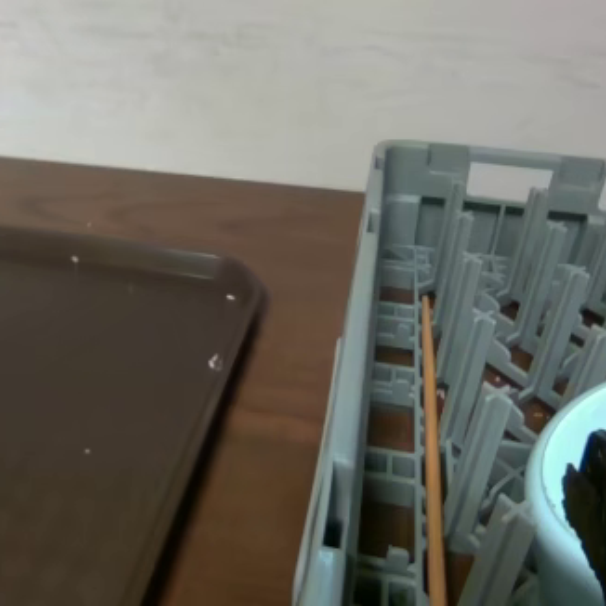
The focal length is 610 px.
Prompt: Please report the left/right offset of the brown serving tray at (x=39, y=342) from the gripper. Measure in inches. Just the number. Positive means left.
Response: 5.9

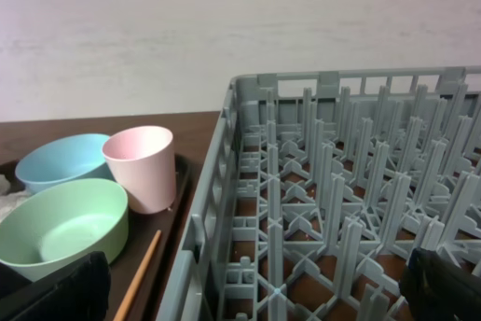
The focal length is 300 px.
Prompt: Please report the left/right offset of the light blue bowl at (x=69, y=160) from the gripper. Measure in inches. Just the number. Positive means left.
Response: 10.3

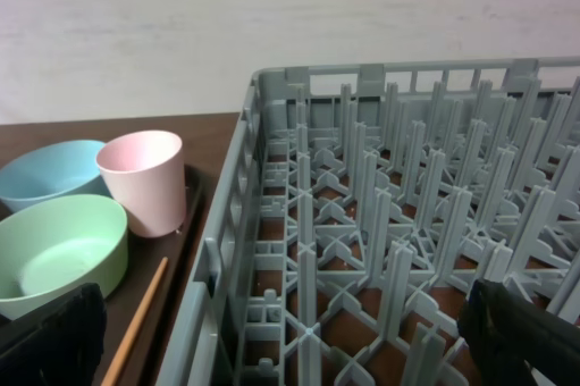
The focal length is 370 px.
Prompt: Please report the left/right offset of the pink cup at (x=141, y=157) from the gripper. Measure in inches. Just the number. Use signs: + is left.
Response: 5.4

